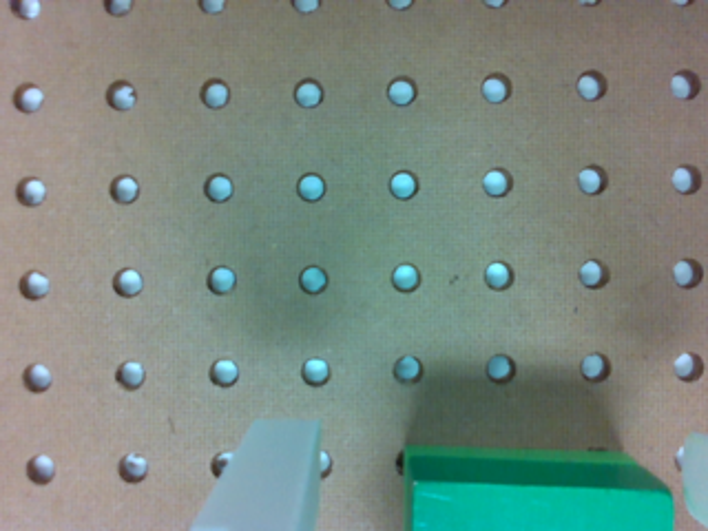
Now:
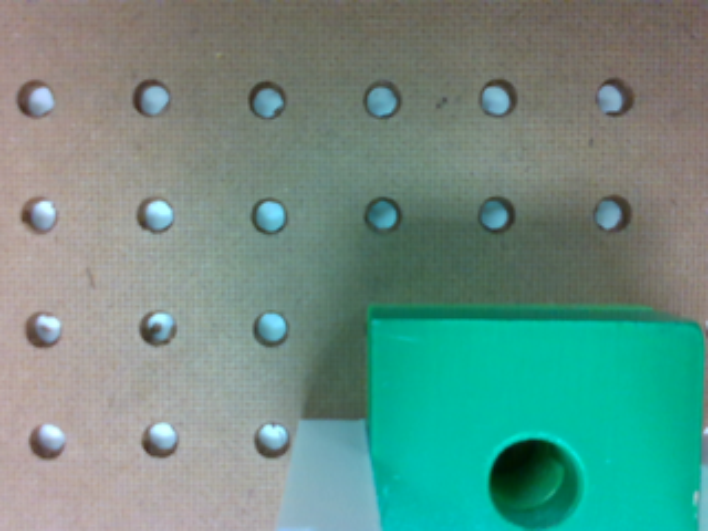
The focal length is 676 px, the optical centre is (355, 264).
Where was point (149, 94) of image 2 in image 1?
[219, 276]
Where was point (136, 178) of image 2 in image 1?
[208, 343]
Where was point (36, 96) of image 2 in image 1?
[126, 279]
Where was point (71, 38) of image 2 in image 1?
[157, 234]
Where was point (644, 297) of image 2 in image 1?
[624, 435]
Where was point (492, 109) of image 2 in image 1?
[495, 282]
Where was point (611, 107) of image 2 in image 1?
[592, 280]
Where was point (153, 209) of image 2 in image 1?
[222, 365]
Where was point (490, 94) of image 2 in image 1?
[492, 270]
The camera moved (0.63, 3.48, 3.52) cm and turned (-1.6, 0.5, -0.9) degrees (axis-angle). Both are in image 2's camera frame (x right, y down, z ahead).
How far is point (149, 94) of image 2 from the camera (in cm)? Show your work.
In image 1: (219, 276)
Lens distortion: small
Without the rotation = (219, 276) rotated by (1.6, -0.5, 0.9) degrees = (213, 255)
Disparity in y = 255 - 94 = 161 px
Pixels from centre = 255 - 264 = -9 px
Depth = (focal length · move down - pixels from centre · move ahead) / disparity = (676 · 3.48 - (-9) · 3.52) / 161 = (2352.48 - (-31.68)) / 161 = 2384.16 / 161 = 14.8 cm
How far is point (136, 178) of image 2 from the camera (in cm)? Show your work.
In image 1: (208, 343)
Lens distortion: small
Without the rotation = (208, 343) rotated by (1.6, -0.5, 0.9) degrees = (201, 322)
Disparity in y = 322 - 178 = 144 px
Pixels from centre = 322 - 264 = 58 px
Depth = (focal length · move down - pixels from centre · move ahead) / disparity = (676 · 3.48 - 58 · 3.52) / 144 = (2352.48 - 204.16) / 144 = 2148.32 / 144 = 14.9 cm
